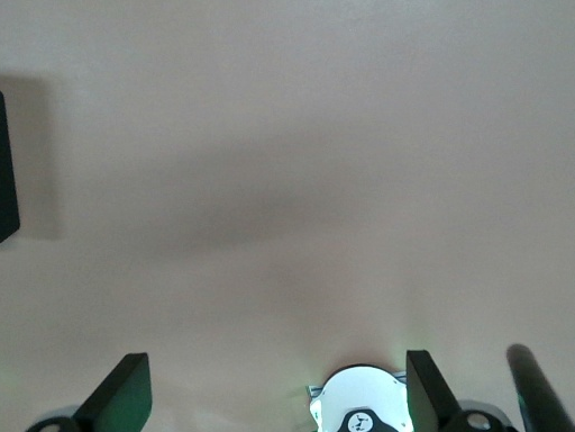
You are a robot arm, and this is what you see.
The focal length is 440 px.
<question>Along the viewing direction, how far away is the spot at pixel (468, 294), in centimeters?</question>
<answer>The camera is 68.9 centimeters from the spot at pixel (468, 294).</answer>
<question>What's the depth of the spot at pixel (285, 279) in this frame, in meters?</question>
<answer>It's 0.711 meters away.</answer>
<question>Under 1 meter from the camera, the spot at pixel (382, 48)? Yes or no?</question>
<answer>Yes</answer>
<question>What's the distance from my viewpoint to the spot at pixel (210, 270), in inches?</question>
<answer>Depth: 28.3 inches.</answer>
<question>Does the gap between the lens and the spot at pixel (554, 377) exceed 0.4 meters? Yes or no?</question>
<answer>Yes</answer>
